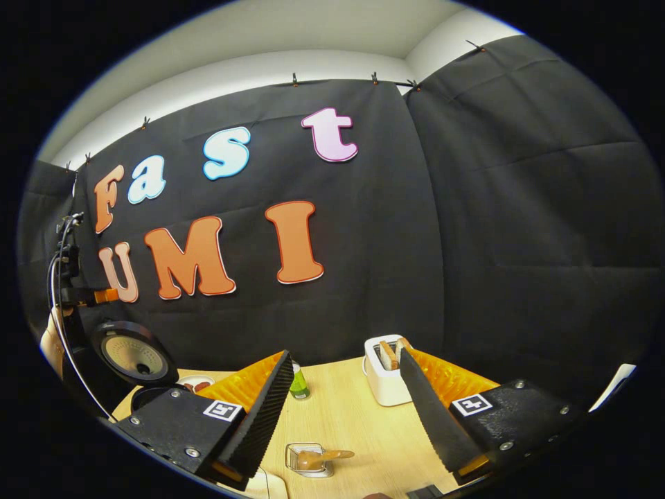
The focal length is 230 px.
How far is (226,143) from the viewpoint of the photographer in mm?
689

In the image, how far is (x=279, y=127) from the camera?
71.2cm

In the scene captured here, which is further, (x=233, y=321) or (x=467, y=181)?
(x=233, y=321)

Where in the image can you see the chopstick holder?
(306, 459)

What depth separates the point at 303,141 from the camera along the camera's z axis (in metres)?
0.731

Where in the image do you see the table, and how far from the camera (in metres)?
[346, 415], 0.432 metres

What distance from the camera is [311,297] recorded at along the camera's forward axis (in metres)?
0.765

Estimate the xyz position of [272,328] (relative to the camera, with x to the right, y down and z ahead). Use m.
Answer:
(-0.225, 0.329, 0.757)

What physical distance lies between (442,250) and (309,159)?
2.136 feet

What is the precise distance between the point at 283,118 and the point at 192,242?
63.3 centimetres

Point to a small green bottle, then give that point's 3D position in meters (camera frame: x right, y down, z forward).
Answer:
(299, 384), at (-0.098, 0.433, 0.515)

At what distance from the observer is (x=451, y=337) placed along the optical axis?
75.9 cm

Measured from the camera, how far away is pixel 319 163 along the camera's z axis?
74.8 cm

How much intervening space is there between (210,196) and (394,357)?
2.674 feet

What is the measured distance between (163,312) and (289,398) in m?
0.648

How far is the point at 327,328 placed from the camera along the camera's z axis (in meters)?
0.777

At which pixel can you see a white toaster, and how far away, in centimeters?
[386,380], 41.2 centimeters

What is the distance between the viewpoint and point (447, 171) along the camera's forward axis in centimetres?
72.6

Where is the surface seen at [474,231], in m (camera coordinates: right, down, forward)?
(0.490, -0.073, 0.652)

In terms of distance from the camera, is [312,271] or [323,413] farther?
[312,271]

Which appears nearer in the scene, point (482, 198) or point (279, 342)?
point (482, 198)
